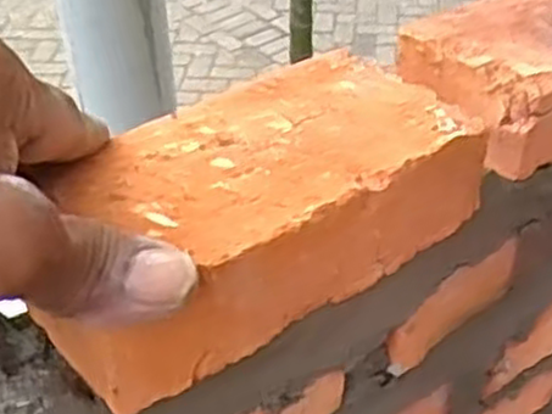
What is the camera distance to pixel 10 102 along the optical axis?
0.225 metres

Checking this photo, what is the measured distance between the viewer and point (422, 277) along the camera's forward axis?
33.2 centimetres

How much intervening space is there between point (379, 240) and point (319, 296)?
0.029 meters

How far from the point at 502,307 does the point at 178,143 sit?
18.4 centimetres

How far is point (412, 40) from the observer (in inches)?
14.74

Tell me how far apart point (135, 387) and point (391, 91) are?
147 mm

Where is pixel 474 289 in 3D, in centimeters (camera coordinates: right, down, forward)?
(8.4, 3.5, 36.6)

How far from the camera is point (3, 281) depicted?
0.650 ft

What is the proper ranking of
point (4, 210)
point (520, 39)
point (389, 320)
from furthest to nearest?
point (520, 39)
point (389, 320)
point (4, 210)

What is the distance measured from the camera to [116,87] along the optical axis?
196.5 centimetres

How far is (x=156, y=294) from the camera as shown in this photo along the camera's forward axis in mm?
230

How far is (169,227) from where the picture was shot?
0.269m

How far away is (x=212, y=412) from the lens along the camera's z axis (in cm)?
28.9

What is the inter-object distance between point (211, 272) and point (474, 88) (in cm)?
15.6

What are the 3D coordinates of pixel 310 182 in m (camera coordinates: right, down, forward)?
(0.011, -0.008, 0.285)

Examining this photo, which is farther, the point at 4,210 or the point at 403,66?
the point at 403,66

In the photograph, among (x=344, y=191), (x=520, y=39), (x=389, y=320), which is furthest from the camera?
(x=520, y=39)

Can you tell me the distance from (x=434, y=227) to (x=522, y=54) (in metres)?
0.090

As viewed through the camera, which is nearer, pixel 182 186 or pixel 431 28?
pixel 182 186

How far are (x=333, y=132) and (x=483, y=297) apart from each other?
0.378 ft

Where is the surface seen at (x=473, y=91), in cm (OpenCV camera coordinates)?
(8.1, -4.7, 35.6)

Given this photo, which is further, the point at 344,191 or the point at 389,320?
the point at 389,320

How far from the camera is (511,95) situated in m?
0.340
